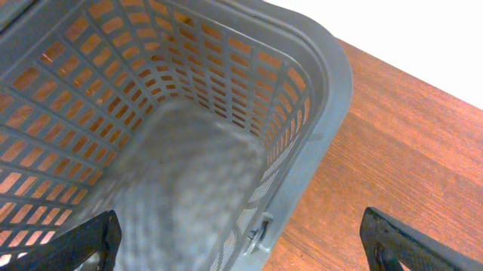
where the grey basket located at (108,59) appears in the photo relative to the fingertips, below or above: Above
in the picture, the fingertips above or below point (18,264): Above
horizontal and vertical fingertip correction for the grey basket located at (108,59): Left by 177 mm, then up by 22 mm
